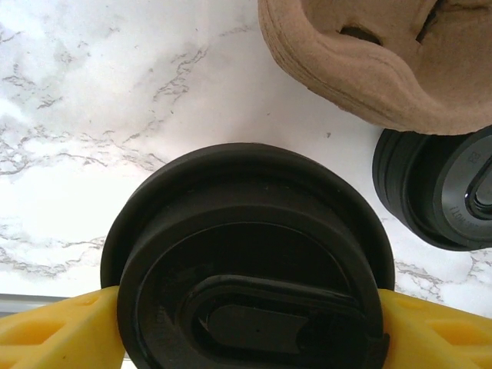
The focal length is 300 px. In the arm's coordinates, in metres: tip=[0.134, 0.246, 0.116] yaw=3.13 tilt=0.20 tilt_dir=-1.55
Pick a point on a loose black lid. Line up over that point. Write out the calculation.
Loose black lid: at (438, 192)
Spot straight below the gripper: (247, 302)
Gap right in the image ≈ 0.094 m
Gap up in the image ≈ 0.018 m
Image right, in the arm's axes = (cos(yaw), sin(yaw)) = (cos(3.13), sin(3.13)) = (-1.000, 0.012)
Image up, in the arm's axes = (-sin(yaw), cos(yaw)) = (-0.012, -1.000)
Move = gap right × image right + gap up × image up = 0.094 × (-1.000, 0.012) + 0.018 × (-0.012, -1.000) = (-0.094, -0.017) m
Goal = tip + move = (0.134, 0.246) + (-0.094, -0.017) = (0.040, 0.229) m
Distance to move = √((-0.094)² + (-0.017)²) = 0.096 m
Lined up before the move (within 0.02 m)? 0.096 ≥ 0.02, so no
